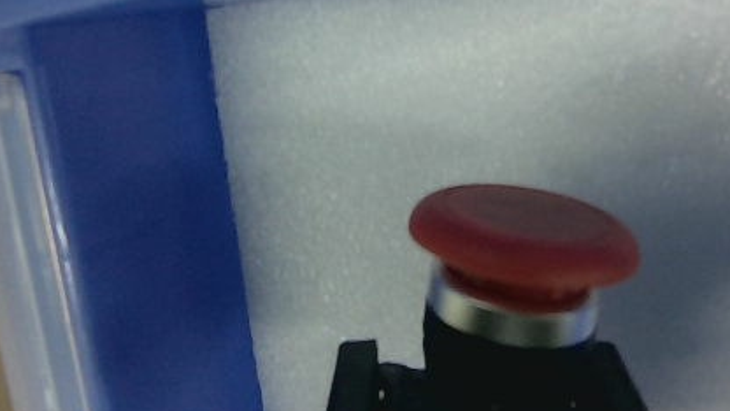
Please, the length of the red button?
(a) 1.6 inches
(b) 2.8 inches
(a)
